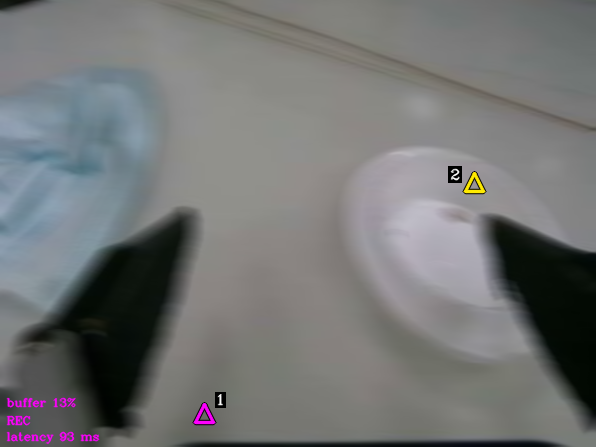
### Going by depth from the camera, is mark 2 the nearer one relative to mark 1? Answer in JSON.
{"answer": false}

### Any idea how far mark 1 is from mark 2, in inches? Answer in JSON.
{"answer_in": 6.0}

